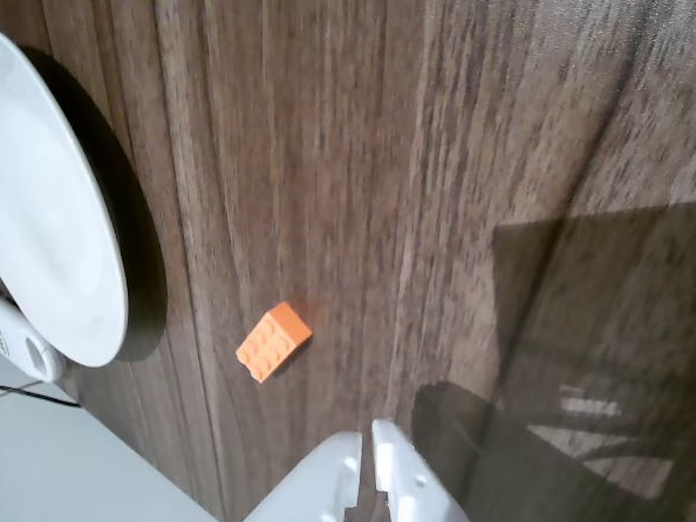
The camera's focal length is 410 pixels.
distance from camera to the plate seen at (41, 227) ... 25.1 centimeters
camera depth of the lego block seen at (273, 341) ... 15.4 centimeters
viewer distance to point (529, 288) ... 10.7 centimeters
depth at point (512, 479) ... 12.7 centimeters
point (70, 252) camera range ... 23.9 centimeters
shallower of point (227, 464) and point (641, 265) ... point (641, 265)
